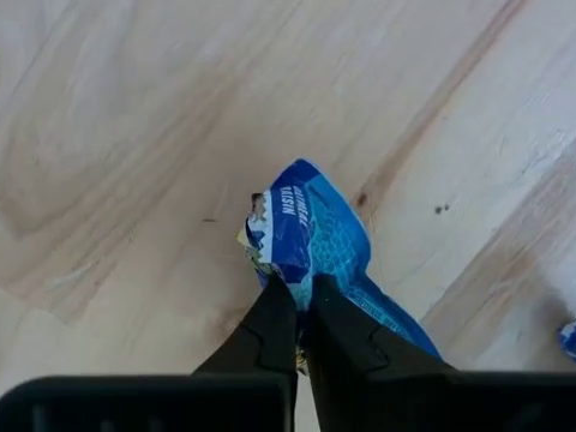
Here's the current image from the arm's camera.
- Measure the wrapper at pixel <316, 267> to the blue-and-silver granola bar at pixel <319, 240>, straight line.
- 0.008 m
- What's the camera's distance to the wrapper at pixel <316, 267>?
- 0.103 m
- Straight-line distance, the spot at pixel <292, 264> to the spot at pixel <401, 95>?
- 0.063 m
